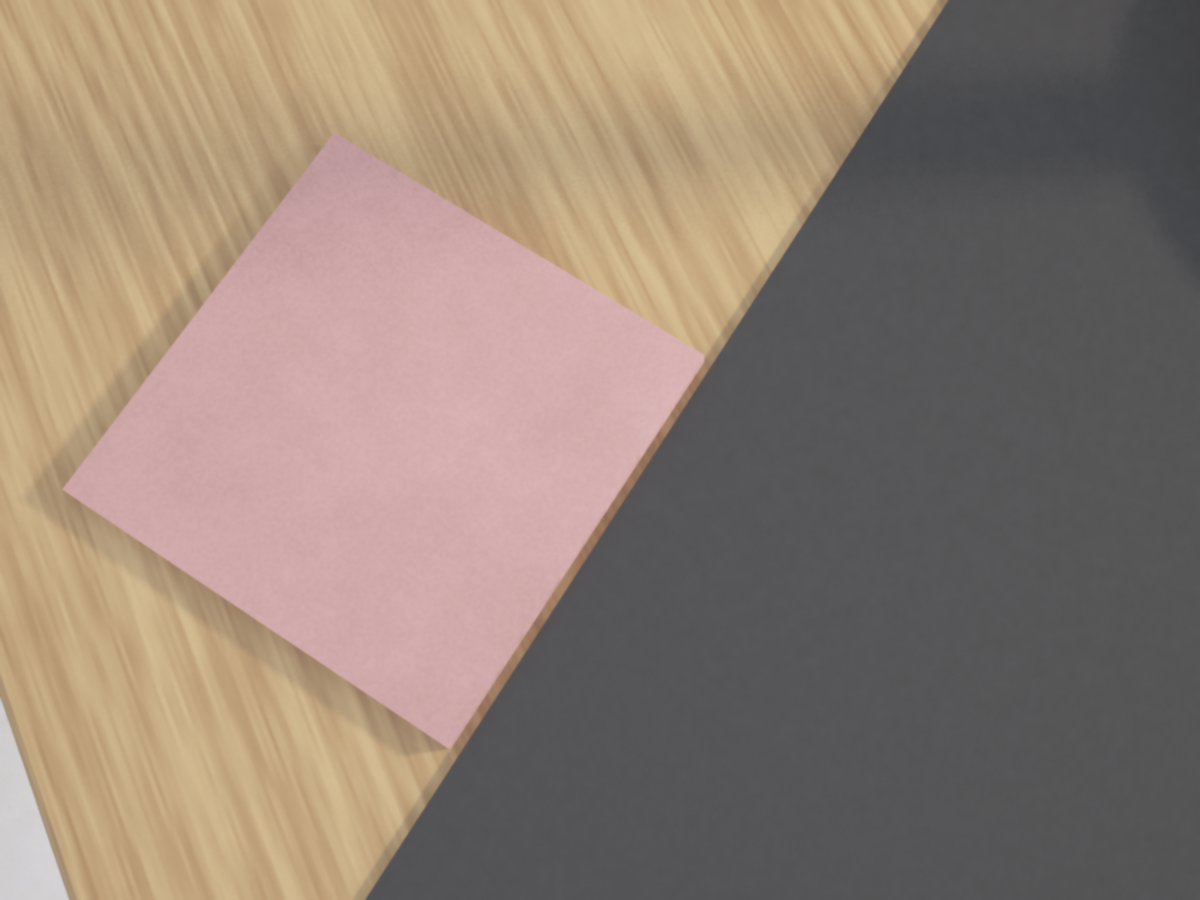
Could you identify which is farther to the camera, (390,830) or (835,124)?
(835,124)

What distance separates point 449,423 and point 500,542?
0.075ft

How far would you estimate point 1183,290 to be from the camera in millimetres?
241

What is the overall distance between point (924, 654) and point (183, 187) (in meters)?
0.157

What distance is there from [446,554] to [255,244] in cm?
6.7

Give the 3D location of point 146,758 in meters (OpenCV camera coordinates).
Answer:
(-0.075, 0.051, 0.222)

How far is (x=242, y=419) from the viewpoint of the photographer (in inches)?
9.13

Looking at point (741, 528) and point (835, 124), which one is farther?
point (835, 124)

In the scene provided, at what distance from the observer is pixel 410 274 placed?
23.9 centimetres

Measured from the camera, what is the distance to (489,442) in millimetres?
231

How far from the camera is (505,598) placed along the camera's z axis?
22.4 centimetres

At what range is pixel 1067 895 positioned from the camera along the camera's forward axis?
0.214 meters

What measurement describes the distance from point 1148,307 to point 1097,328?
0.010 meters

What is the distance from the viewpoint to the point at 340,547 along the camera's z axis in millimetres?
226

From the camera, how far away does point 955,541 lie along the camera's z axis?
229mm

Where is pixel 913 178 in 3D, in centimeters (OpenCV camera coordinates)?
(5.8, -5.0, 24.6)
